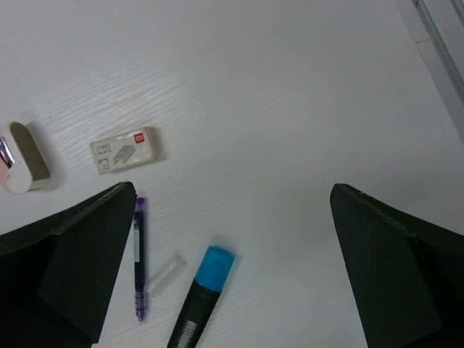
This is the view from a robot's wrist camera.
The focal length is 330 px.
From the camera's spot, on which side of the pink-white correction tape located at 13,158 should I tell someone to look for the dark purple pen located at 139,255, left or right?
right
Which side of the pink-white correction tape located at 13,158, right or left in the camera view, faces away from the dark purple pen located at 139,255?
left
